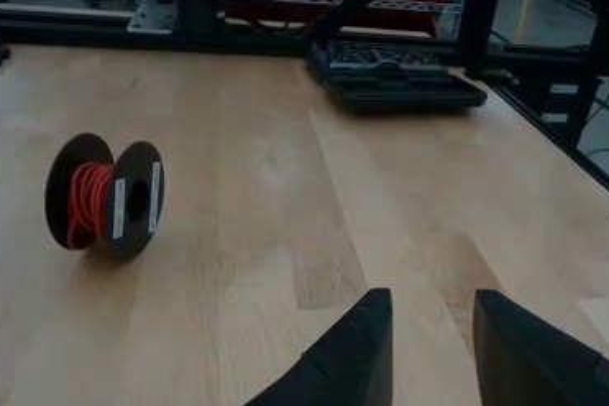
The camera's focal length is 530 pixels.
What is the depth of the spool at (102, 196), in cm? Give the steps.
Actual size ~ 6.1 cm
Edges: (47, 188), (162, 205)
Apparent size = sqrt((162 - 47)**2 + (205 - 188)**2) = 116 px
Distance = focal length * actual size / apparent size = 530 * 6.1 / 116 = 27.9 cm
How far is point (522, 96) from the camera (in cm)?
79.2
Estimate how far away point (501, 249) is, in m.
0.376
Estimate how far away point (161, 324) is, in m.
0.274
